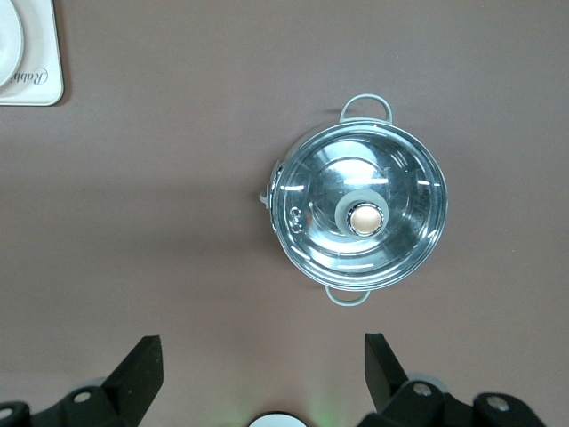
| the pot near (354, 199) from gripper fingertips | 305 mm |
